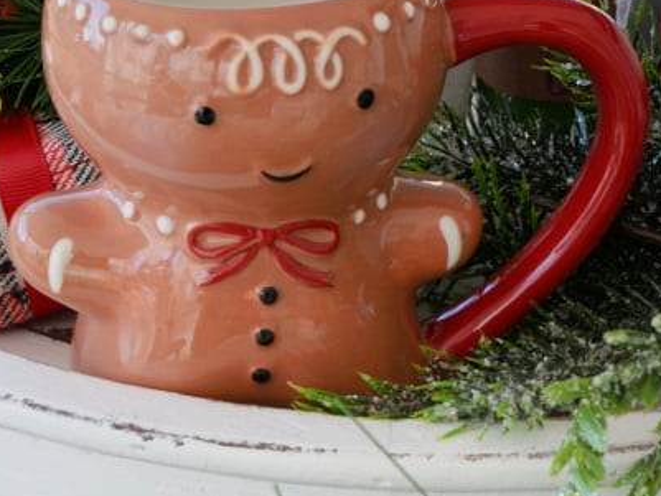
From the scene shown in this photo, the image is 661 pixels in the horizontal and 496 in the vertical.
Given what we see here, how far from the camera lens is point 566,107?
669mm

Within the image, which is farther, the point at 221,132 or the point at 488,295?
the point at 488,295

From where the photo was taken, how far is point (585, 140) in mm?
592

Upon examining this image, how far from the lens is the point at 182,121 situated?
1.47 feet

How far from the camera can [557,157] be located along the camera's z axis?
0.59 meters

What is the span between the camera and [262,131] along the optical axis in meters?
0.45

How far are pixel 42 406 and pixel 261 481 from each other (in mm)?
64

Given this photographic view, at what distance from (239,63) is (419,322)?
15cm

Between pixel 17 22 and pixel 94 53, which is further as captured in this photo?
pixel 17 22

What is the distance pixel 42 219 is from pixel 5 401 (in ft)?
0.19

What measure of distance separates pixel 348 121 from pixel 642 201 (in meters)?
0.15

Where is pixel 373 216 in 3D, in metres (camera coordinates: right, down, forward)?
(0.01, -0.01, 0.50)

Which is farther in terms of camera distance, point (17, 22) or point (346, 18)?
point (17, 22)

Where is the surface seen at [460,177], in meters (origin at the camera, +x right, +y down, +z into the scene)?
(0.05, -0.02, 0.59)

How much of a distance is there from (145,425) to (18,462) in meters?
0.04

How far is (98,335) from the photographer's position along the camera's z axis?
517mm

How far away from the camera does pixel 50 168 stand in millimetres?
588

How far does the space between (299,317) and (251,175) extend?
0.18ft

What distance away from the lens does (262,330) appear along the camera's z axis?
1.62ft

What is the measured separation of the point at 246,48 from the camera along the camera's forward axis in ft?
1.45

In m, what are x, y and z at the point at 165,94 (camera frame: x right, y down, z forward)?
(-0.04, -0.04, 0.45)
